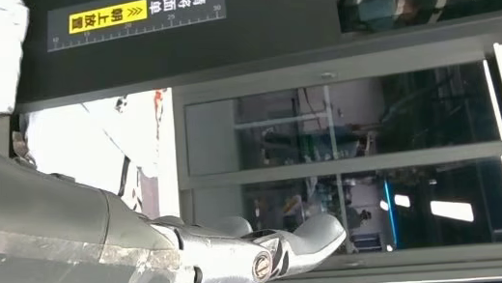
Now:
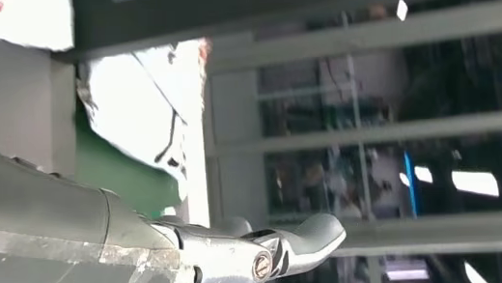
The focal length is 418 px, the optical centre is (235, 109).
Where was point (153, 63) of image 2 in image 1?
[100, 111]
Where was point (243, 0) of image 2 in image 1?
[183, 53]
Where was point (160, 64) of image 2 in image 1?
[109, 112]
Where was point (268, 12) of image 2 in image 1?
[208, 66]
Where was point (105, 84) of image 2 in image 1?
[47, 134]
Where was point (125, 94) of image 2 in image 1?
[69, 143]
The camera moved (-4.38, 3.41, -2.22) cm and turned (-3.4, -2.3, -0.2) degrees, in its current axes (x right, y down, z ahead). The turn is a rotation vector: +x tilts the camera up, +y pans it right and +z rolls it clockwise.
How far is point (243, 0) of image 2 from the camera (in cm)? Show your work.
In image 1: (183, 53)
Lens distortion: small
Without the rotation = (183, 53) rotated by (3.4, 2.3, 0.2) degrees = (200, 28)
Shift in x = 200 - 243 = -43 px
Pixels from centre = 200 - 235 = -35 px
Depth = (focal length × move right - pixels from centre × move ahead) / shift = (418 × (-4.38) - (-35) × (-2.22)) / (-43) = (-1830.84 - 77.7) / (-43) = -1908.54 / (-43) = 44.4 cm
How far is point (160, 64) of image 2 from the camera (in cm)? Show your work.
In image 1: (109, 112)
Lens distortion: small
Without the rotation = (109, 112) rotated by (3.4, 2.3, 0.2) degrees = (127, 87)
Shift in x = 127 - 160 = -33 px
Pixels from centre = 127 - 235 = -108 px
Depth = (focal length × move right - pixels from centre × move ahead) / shift = (418 × (-4.38) - (-108) × (-2.22)) / (-33) = (-1830.84 - 239.76) / (-33) = -2070.6 / (-33) = 62.7 cm
